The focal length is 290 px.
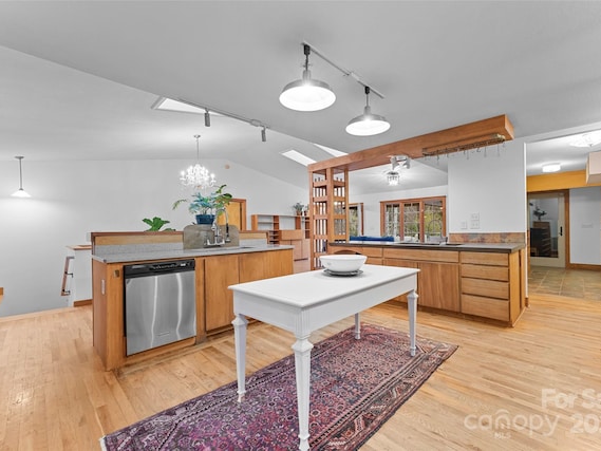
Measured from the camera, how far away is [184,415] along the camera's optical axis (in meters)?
1.75

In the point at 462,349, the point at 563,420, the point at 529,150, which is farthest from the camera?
the point at 529,150

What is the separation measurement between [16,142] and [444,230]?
930 cm

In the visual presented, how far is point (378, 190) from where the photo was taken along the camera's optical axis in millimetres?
9430

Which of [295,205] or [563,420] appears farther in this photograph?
[295,205]

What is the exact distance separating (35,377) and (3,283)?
4.94 metres

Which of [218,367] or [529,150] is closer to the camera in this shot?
[218,367]

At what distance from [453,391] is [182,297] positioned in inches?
91.8

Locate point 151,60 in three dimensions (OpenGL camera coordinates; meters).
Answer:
(-1.05, 1.17, -2.09)

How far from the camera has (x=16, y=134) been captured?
4104 millimetres

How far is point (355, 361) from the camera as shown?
2323mm

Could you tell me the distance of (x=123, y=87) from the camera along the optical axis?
308 centimetres

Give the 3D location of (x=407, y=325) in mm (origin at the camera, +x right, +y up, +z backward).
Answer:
(1200, -1119, -3161)

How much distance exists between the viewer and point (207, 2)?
153cm

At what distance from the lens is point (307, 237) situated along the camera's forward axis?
10841mm

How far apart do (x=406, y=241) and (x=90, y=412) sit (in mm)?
4107

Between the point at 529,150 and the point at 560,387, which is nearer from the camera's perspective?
the point at 560,387

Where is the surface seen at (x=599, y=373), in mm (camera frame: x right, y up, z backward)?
(2221, -1095, -2034)

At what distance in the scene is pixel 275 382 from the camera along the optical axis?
6.75 ft

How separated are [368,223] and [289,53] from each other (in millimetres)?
8278

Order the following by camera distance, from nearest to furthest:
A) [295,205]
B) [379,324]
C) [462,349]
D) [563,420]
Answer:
1. [563,420]
2. [462,349]
3. [379,324]
4. [295,205]

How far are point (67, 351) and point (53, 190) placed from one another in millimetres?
4736

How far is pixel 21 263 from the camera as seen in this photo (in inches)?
231
